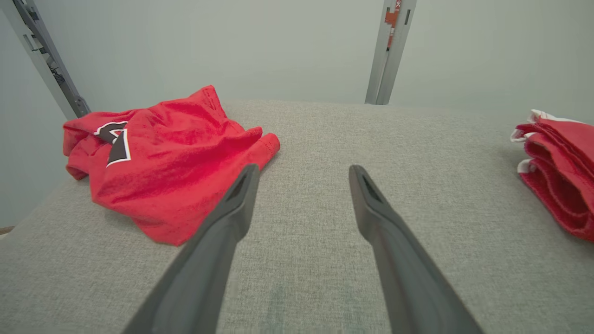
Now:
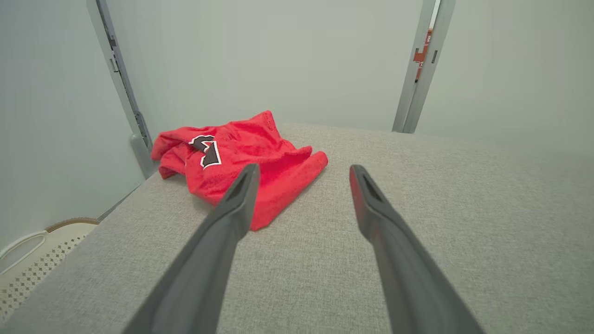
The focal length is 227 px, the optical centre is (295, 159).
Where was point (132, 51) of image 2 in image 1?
[60, 25]
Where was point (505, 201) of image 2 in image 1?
[487, 180]
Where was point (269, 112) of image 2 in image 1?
[211, 87]
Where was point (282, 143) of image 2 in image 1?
[227, 124]
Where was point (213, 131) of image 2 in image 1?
[129, 116]
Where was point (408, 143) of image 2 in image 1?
[378, 116]
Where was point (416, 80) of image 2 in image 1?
[388, 47]
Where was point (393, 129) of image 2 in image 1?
[366, 100]
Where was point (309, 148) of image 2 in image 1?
[258, 130]
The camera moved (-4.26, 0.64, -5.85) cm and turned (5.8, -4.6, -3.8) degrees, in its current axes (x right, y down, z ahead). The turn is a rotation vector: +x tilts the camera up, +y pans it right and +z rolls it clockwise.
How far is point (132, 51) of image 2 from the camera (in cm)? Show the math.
Same point in image 1: (60, 25)
Lens distortion: too large to triangulate
Depth ≈ 76.4 cm
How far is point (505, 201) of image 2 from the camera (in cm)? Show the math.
Same point in image 1: (487, 180)
Lens distortion: too large to triangulate
Depth ≈ 27.4 cm
